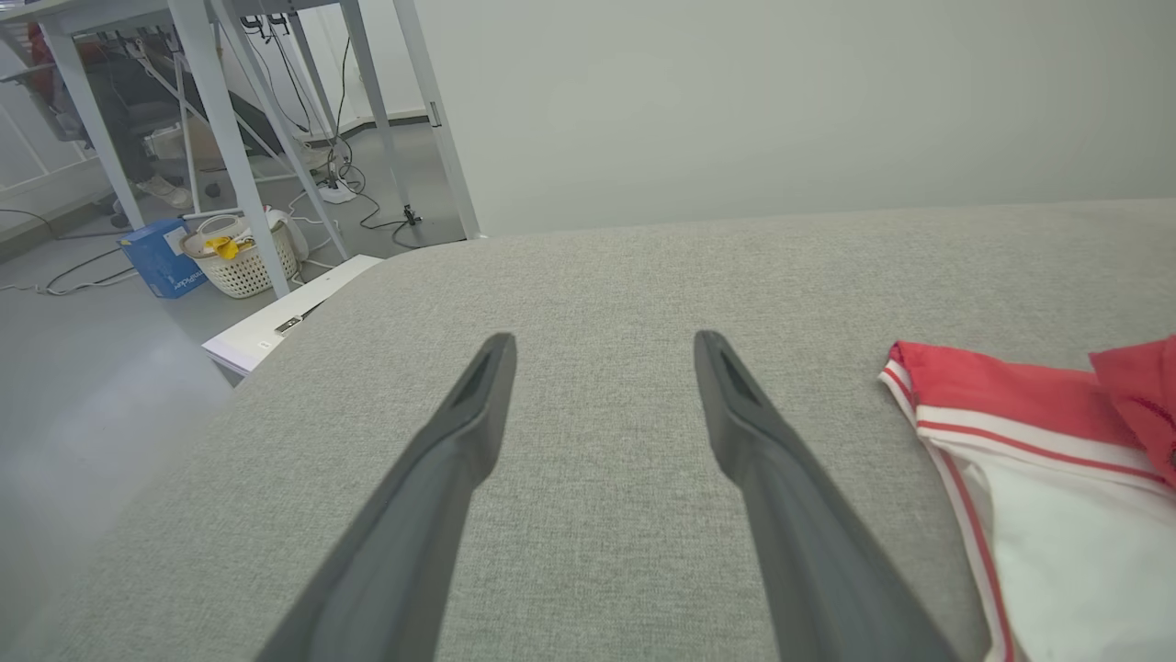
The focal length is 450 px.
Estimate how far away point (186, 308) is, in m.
1.29
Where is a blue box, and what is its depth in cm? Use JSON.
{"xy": [173, 277], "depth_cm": 126.2}
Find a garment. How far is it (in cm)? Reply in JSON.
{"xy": [1059, 493], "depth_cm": 16.5}
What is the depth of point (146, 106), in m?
1.96
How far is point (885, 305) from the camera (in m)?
0.27
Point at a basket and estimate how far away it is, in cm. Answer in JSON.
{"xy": [239, 277], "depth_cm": 117.6}
